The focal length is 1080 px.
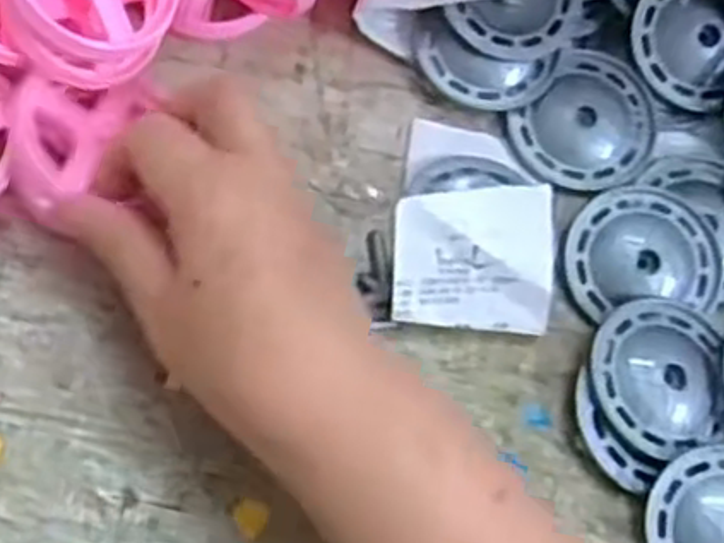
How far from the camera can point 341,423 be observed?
306 millimetres

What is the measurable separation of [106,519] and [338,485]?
0.098m

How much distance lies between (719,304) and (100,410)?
0.765 ft

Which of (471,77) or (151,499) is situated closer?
(151,499)

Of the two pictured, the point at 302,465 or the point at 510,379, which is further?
the point at 510,379

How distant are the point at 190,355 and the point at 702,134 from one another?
24.9cm

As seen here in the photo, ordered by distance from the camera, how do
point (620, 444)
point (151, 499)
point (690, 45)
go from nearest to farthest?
point (151, 499) → point (620, 444) → point (690, 45)

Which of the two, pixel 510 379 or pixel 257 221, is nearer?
pixel 257 221

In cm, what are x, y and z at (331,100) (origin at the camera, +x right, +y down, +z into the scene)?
(-1.3, -6.9, 43.4)

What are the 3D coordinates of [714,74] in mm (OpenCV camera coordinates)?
(136, -79, 456)

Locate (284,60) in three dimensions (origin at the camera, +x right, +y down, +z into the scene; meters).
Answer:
(-0.032, -0.086, 0.435)

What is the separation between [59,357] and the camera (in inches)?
14.65

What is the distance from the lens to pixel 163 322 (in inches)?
12.81

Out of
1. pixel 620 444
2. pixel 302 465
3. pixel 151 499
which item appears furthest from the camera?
pixel 620 444

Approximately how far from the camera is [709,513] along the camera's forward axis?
1.308ft

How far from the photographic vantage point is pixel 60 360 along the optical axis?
372 mm

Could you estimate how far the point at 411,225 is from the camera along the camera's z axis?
38.5 centimetres

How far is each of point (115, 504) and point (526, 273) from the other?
16.5 cm

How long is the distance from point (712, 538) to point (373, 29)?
8.67 inches

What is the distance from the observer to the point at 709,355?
1.380 ft

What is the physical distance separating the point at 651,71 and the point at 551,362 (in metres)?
0.129

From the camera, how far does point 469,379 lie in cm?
40.5

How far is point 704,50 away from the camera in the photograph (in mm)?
455
